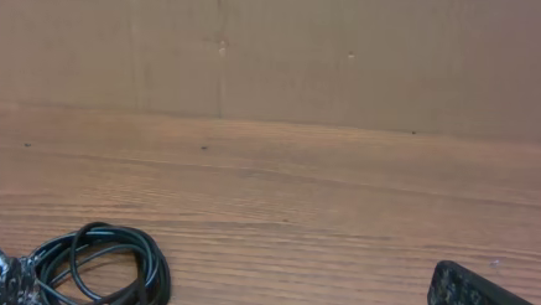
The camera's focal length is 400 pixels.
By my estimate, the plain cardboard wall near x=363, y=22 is five hundred sixty-four millimetres from the camera.
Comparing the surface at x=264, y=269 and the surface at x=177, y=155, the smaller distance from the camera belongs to the surface at x=264, y=269.
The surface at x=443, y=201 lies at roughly four hundred sixty-one millimetres from the camera.
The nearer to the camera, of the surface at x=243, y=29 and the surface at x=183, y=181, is the surface at x=183, y=181.
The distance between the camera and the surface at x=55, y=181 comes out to four hundred sixty-eight millimetres.
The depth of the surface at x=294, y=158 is five hundred thirty-seven millimetres.
